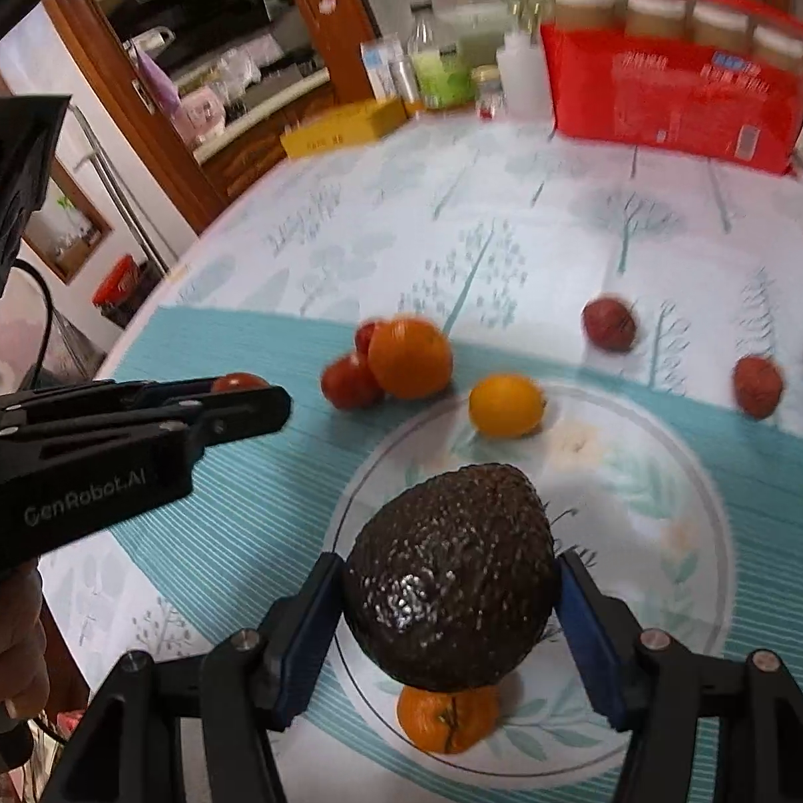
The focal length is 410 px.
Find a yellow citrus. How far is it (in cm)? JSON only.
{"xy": [505, 405], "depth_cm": 18.4}
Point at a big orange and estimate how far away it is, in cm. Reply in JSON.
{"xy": [411, 357], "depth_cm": 19.8}
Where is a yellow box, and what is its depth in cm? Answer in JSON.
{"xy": [341, 131], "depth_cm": 43.3}
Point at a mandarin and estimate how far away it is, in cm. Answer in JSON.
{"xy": [447, 720], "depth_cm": 12.3}
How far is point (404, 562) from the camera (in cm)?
9.9
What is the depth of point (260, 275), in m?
0.336
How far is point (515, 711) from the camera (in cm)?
14.8
